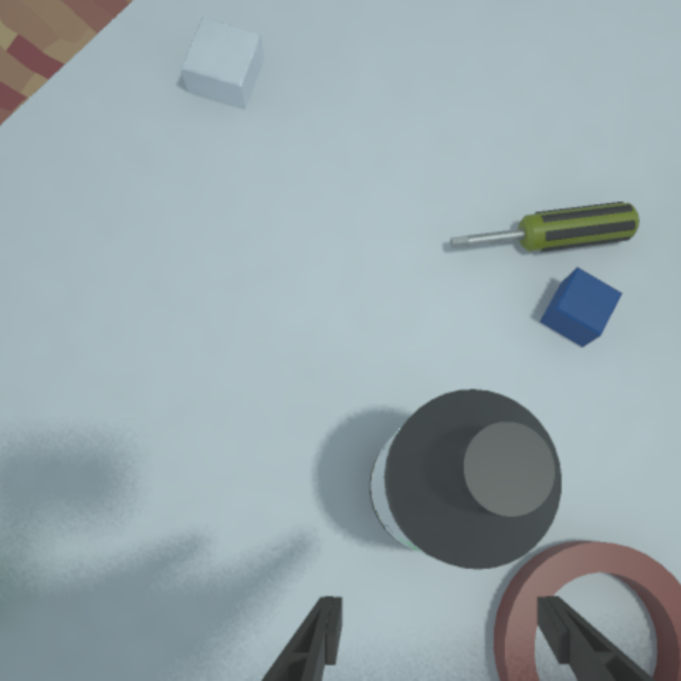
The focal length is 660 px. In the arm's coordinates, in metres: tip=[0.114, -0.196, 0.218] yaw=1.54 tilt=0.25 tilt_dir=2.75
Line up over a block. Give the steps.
Block: at (580, 307)
Going straight down, the gripper lands at: (373, 553)
Offset right in the picture ≈ 0.113 m
Offset up in the picture ≈ 0.134 m
Picture right, in the arm's axes = (cos(yaw), sin(yaw)) = (cos(1.54), sin(1.54)) = (0.031, 1.000)
Picture up, in the arm's axes = (-sin(yaw), cos(yaw)) = (-1.000, 0.031)
Move = offset right × picture right + offset up × picture up = 0.113 × (0.031, 1.000) + 0.134 × (-1.000, 0.031) = (-0.130, 0.117) m
New position = tip + move = (0.114, -0.196) + (-0.130, 0.117) = (-0.016, -0.079) m
Length of the move = √((-0.130)² + 0.117²) = 0.175 m
Lined up to begin with (within 0.02 m)? 0.175 ≥ 0.02, so no
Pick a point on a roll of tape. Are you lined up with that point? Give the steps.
Roll of tape: at (637, 573)
Going straight down, the gripper lands at: (373, 553)
Offset right in the picture ≈ 0.136 m
Offset up in the picture ≈ -0.010 m
Picture right, in the arm's axes = (cos(yaw), sin(yaw)) = (cos(1.54), sin(1.54)) = (0.031, 1.000)
Picture up, in the arm's axes = (-sin(yaw), cos(yaw)) = (-1.000, 0.031)
Move = offset right × picture right + offset up × picture up = 0.136 × (0.031, 1.000) + (-0.010) × (-1.000, 0.031) = (0.014, 0.136) m
New position = tip + move = (0.114, -0.196) + (0.014, 0.136) = (0.128, -0.060) m
Length of the move = √(0.014² + 0.136²) = 0.137 m
Lined up (within 0.02 m)? 0.137 ≥ 0.02, so no
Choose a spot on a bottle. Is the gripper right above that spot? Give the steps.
Bottle: at (481, 471)
Going straight down, the gripper lands at: (373, 553)
Offset right in the picture ≈ 0.022 m
Offset up in the picture ≈ 0.034 m
Picture right, in the arm's axes = (cos(yaw), sin(yaw)) = (cos(1.54), sin(1.54)) = (0.031, 1.000)
Picture up, in the arm's axes = (-sin(yaw), cos(yaw)) = (-1.000, 0.031)
Move = offset right × picture right + offset up × picture up = 0.022 × (0.031, 1.000) + 0.034 × (-1.000, 0.031) = (-0.033, 0.023) m
New position = tip + move = (0.114, -0.196) + (-0.033, 0.023) = (0.081, -0.173) m
Length of the move = √((-0.033)² + 0.023²) = 0.040 m
Lined up (within 0.02 m)? 0.040 ≥ 0.02, so no
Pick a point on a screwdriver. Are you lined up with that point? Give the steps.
Screwdriver: at (565, 229)
Going straight down, the gripper lands at: (373, 553)
Offset right in the picture ≈ 0.109 m
Offset up in the picture ≈ 0.183 m
Picture right, in the arm's axes = (cos(yaw), sin(yaw)) = (cos(1.54), sin(1.54)) = (0.031, 1.000)
Picture up, in the arm's axes = (-sin(yaw), cos(yaw)) = (-1.000, 0.031)
Move = offset right × picture right + offset up × picture up = 0.109 × (0.031, 1.000) + 0.183 × (-1.000, 0.031) = (-0.180, 0.115) m
New position = tip + move = (0.114, -0.196) + (-0.180, 0.115) = (-0.066, -0.081) m
Length of the move = √((-0.180)² + 0.115²) = 0.214 m
Lined up (within 0.02 m)? 0.214 ≥ 0.02, so no
